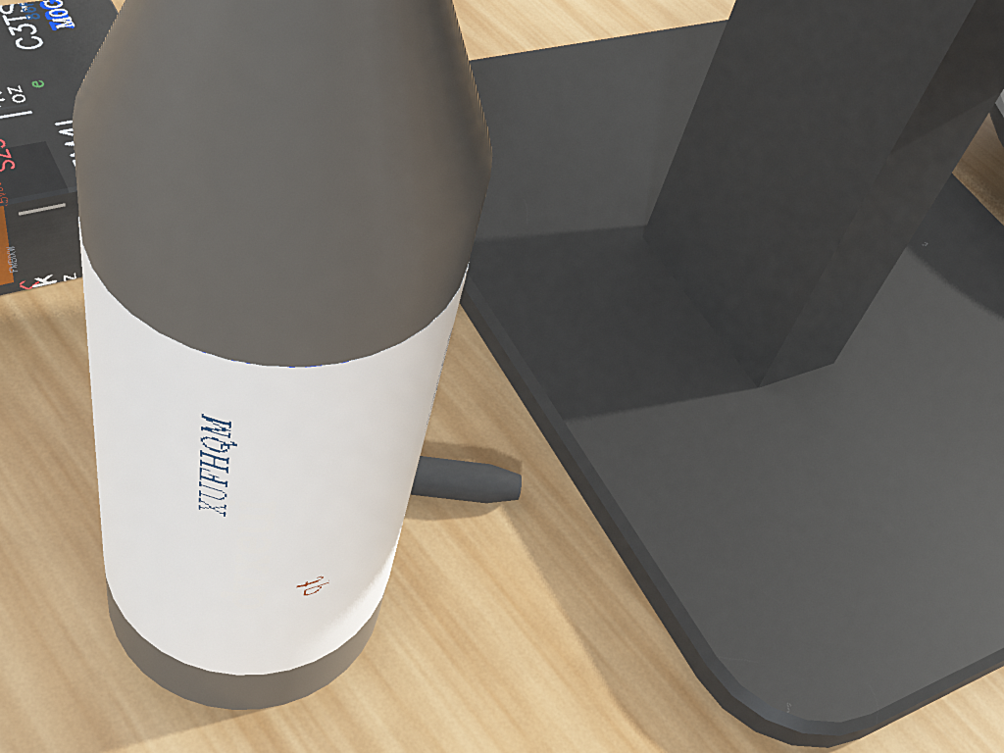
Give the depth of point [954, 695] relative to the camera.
28 centimetres.
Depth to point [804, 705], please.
26 centimetres.
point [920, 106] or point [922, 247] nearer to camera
Point [920, 106].
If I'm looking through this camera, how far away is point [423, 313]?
17 centimetres.
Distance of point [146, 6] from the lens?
15 centimetres.
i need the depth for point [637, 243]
34 centimetres.
